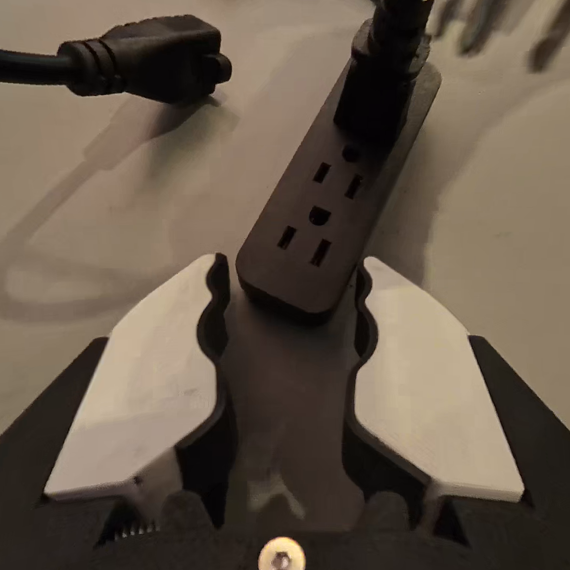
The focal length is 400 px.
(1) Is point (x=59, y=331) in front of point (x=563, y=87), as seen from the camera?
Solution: yes
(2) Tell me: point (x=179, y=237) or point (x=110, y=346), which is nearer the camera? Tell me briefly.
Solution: Point (x=110, y=346).
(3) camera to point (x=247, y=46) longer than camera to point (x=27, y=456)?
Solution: yes
